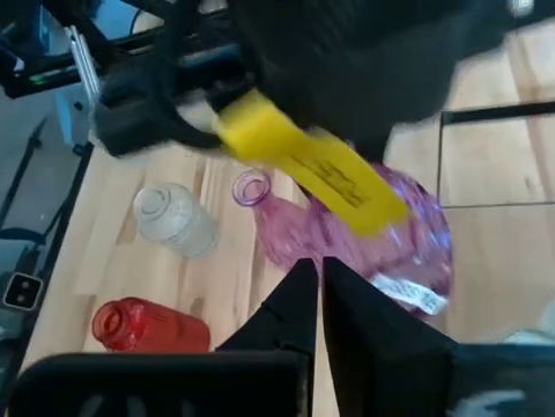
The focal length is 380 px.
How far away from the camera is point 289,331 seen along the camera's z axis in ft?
0.208

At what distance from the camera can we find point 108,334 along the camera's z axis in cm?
31.7

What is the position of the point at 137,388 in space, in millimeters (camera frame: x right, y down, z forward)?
(-13, 17, 36)

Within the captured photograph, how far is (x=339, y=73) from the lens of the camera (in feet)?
0.279

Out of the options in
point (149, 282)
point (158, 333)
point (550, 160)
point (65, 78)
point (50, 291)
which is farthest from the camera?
point (65, 78)

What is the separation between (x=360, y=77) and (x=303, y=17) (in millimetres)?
18

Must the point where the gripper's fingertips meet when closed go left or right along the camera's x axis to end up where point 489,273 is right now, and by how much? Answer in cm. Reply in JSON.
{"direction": "right", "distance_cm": 16.8}

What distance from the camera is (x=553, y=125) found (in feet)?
1.294

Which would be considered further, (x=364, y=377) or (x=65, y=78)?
(x=65, y=78)

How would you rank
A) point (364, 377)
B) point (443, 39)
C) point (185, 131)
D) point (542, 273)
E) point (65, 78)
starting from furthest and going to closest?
1. point (65, 78)
2. point (542, 273)
3. point (185, 131)
4. point (443, 39)
5. point (364, 377)

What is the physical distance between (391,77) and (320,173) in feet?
0.129

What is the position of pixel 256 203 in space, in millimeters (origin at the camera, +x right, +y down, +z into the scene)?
(-17, -4, 309)

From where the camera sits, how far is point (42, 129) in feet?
7.116

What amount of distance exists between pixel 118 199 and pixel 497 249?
49.3cm

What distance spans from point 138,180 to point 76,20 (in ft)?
0.970

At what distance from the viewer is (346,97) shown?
0.093 meters

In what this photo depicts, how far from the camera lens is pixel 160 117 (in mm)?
137

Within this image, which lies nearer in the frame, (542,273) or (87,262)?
(542,273)

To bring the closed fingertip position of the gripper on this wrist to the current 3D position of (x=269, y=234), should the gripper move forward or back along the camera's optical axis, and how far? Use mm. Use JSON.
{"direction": "forward", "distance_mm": 264}

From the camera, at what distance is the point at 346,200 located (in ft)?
0.419

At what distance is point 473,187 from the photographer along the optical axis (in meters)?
0.396

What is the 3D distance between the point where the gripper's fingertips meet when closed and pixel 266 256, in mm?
339

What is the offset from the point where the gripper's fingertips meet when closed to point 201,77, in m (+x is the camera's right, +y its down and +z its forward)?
(-0.042, -0.072, 0.042)

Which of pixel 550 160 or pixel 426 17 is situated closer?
pixel 426 17

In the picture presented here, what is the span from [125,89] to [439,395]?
0.460ft

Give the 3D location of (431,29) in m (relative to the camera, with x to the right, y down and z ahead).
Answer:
(0.034, -0.039, 0.081)

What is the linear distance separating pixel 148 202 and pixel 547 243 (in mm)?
382
